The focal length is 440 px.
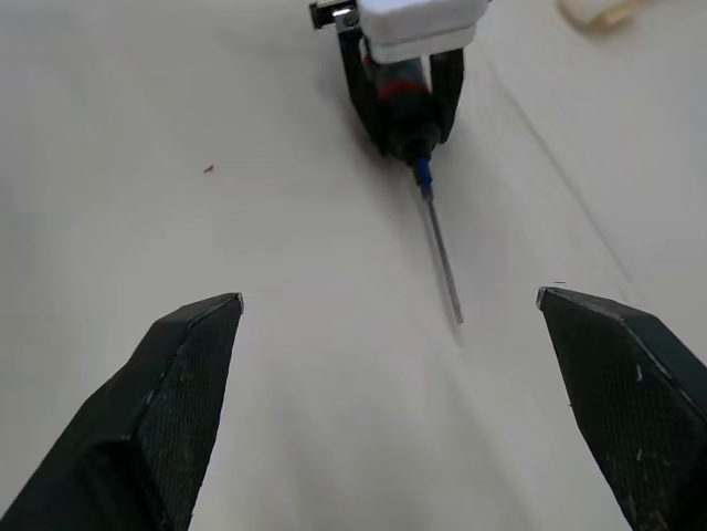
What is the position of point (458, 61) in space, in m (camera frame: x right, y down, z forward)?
(0.063, -0.117, 0.247)

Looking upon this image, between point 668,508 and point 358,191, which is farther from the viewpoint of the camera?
point 358,191

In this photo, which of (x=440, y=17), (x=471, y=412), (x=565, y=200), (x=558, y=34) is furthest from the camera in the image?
(x=558, y=34)

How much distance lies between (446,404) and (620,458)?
5.99 inches

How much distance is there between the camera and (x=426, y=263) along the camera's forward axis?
0.256m

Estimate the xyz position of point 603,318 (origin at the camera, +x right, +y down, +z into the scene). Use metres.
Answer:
(0.045, 0.009, 0.077)

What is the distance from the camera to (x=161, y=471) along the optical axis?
62mm

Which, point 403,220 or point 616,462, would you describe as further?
point 403,220

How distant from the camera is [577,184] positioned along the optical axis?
1.037 ft

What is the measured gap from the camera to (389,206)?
267 millimetres

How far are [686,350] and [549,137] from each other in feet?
0.996

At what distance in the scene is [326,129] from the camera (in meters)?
0.279

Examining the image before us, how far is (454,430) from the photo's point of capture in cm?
21.1

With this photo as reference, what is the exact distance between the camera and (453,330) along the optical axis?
0.240 m

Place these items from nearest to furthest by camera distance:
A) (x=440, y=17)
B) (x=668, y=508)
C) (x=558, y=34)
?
(x=668, y=508), (x=440, y=17), (x=558, y=34)

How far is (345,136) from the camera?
0.281m

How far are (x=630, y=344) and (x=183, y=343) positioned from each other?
7.2 cm

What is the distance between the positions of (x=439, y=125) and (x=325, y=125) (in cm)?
7.2

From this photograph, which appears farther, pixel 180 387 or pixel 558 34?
pixel 558 34

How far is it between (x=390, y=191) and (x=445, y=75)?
0.073m

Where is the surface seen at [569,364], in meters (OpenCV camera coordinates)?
(0.045, 0.020, 0.089)

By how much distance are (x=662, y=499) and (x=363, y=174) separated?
232 mm

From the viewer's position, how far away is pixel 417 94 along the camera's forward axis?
0.825 ft
